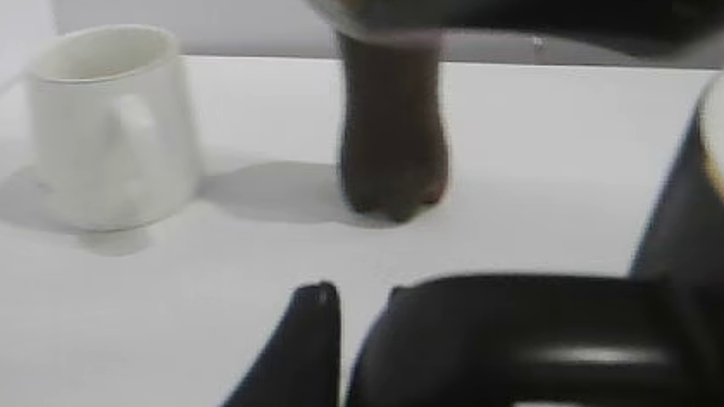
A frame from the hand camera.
Q: Shifting the handle which way, right or left in the camera view, would widen the horizontal gap between it and the white mug?
A: right
Q: If the photo were flipped horizontally, which side would the white mug be on, right or left?
A: right
Q: Hit the handle sideways toward the nearest side edge of the frame. Which way is that, right or left?
A: right
Q: Suppose a leash fixed at the camera lets a toy go as far as the white mug at most. Could the toy get to the handle?
A: yes
Q: Does the white mug miss out on being the less distant of it and the handle from the lens?
A: yes
Q: Would a line sliding down from the top of the photo reach the white mug before the handle?
A: yes
